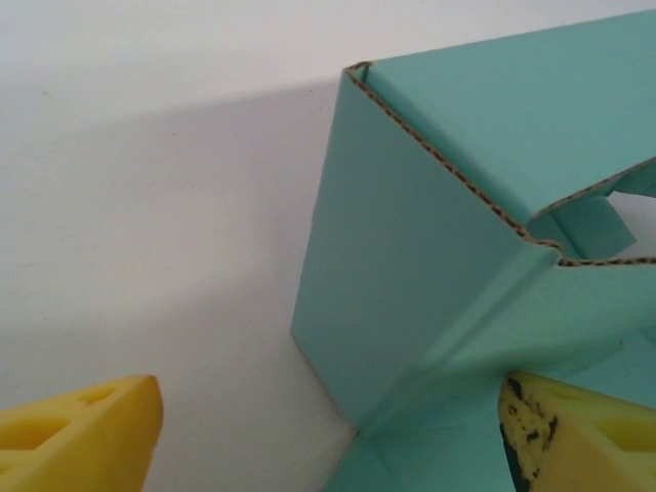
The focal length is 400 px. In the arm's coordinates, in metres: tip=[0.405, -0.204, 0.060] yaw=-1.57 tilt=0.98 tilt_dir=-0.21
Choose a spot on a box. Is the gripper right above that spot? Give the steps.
Box: pixel (410, 236)
Going straight down, the gripper lands at: (290, 413)
Offset right in the picture: about 0.000 m
Offset up in the picture: about 0.020 m
Picture right, in the arm's axes = (cos(yaw), sin(yaw)) = (cos(-1.57), sin(-1.57)) = (0.001, -1.000)
Picture up, in the arm's axes = (-sin(yaw), cos(yaw)) = (1.000, 0.001)
Move = offset right * picture right + offset up * picture up = 0.000 * (0.001, -1.000) + 0.020 * (1.000, 0.001) = (0.020, 0.000) m
Goal = tip + move = (0.405, -0.204) + (0.020, 0.000) = (0.425, -0.204) m
Distance to move = sqrt(0.020^2 + 0.000^2) = 0.02000 m
Lined up (within 0.02 m)? 0.02000 >= 0.02, so no
